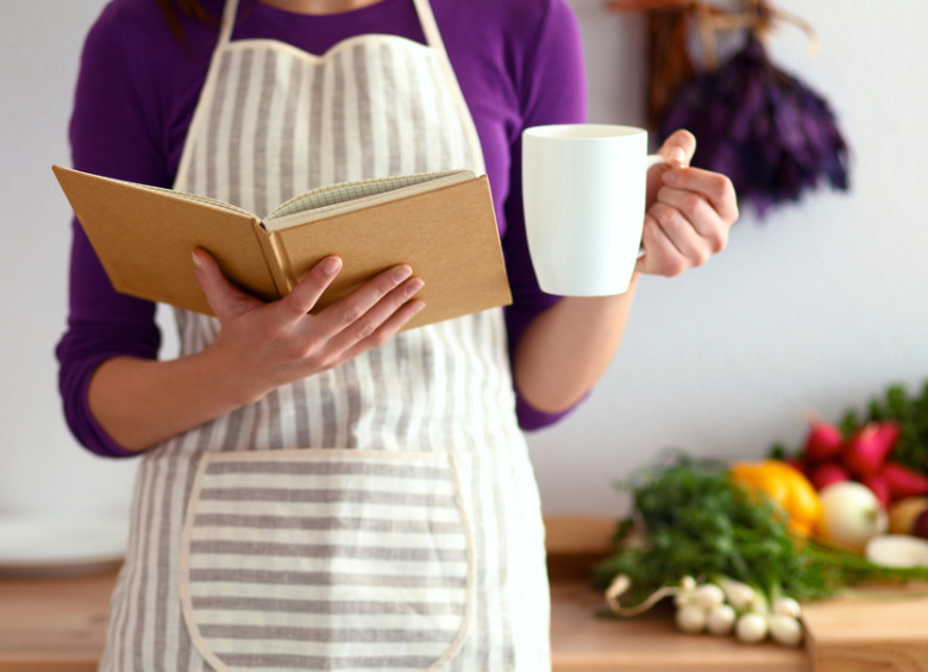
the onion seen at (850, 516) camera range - 1316 millimeters
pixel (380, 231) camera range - 798 millimeters
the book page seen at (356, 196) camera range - 794 millimeters
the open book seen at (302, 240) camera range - 790 millimeters
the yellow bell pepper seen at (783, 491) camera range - 1317 millimeters
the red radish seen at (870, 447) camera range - 1376 millimeters
